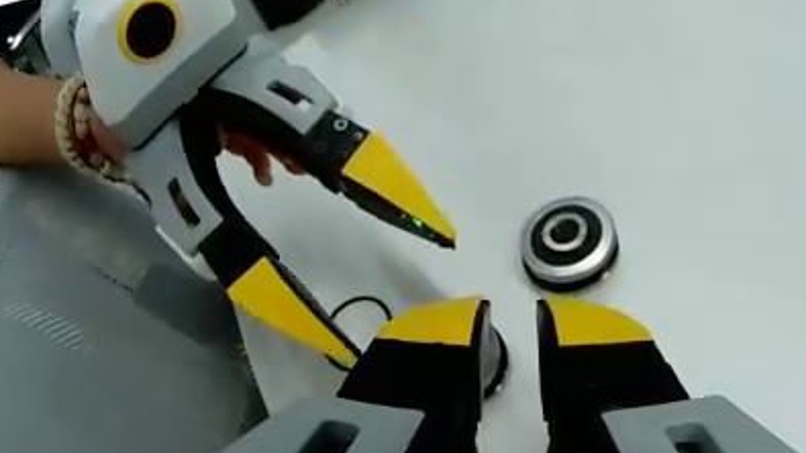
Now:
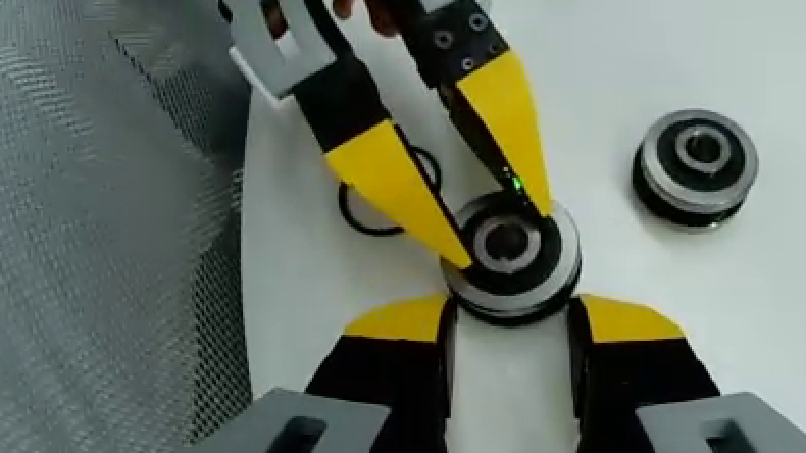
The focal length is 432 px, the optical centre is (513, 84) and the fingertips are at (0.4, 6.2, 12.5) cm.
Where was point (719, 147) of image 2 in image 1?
[577, 226]
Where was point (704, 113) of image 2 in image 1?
[563, 200]
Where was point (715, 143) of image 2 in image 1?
[573, 224]
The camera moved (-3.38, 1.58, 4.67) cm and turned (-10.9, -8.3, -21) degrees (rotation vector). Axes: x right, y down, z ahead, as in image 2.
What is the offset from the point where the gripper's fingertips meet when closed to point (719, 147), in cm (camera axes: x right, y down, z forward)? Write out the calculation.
Same point in image 1: (577, 226)
Lens distortion: too large to triangulate
Estimated depth ≈ 13.2 cm
Right of the camera ≈ 6.9 cm
Down from the camera ≈ 2.1 cm
From the fingertips = (right, down, depth) − fingertips = (6.9, 2.1, 13.2) − (0.4, 6.2, 12.5) = (6.5, -4.1, 0.7) cm
Is that point where the fingertips would close? no
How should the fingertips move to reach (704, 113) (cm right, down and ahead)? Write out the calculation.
Same point in image 1: (563, 200)
Lens distortion: too large to triangulate
Estimated depth ≈ 14.6 cm
Right of the camera ≈ 7.0 cm
Down from the camera ≈ 1.0 cm
From the fingertips = (right, down, depth) − fingertips = (7.0, 1.0, 14.6) − (0.4, 6.2, 12.5) = (6.6, -5.2, 2.1) cm
Is that point where the fingertips would close? no
